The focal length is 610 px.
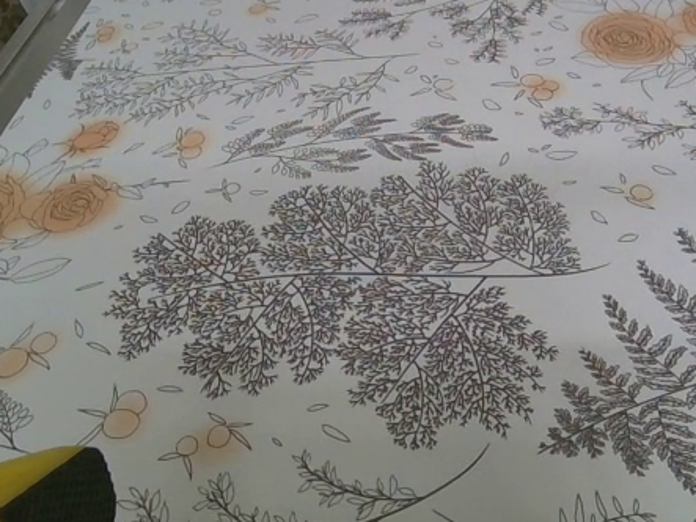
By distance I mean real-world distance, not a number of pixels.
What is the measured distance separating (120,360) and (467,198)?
0.417ft

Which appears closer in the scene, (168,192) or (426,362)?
(426,362)

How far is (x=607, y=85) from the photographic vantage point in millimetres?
241

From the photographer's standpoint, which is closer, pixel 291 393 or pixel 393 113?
pixel 291 393

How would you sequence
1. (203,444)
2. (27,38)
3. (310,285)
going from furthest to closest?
(27,38) > (310,285) > (203,444)

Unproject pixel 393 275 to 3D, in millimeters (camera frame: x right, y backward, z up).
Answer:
(15, -201, -5)

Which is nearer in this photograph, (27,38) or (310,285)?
(310,285)

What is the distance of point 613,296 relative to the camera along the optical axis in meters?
0.183

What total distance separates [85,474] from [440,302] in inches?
4.80

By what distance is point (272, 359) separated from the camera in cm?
19.0

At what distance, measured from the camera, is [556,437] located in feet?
0.528

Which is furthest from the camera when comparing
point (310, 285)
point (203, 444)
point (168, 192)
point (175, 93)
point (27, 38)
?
point (27, 38)

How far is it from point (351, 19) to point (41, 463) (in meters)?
0.259

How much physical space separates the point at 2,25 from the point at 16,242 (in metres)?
0.260

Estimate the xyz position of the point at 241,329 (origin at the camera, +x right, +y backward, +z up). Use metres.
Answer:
(-0.034, -0.198, -0.022)

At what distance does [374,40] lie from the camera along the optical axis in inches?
11.17

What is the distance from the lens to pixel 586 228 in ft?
0.657

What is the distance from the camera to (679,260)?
187 mm

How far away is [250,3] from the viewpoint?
0.319m

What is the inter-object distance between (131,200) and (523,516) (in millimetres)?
179

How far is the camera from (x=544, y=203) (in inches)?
8.26

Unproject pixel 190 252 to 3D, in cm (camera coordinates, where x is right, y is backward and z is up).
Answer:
(-5.5, -22.1, 0.3)

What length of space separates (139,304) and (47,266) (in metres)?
0.043
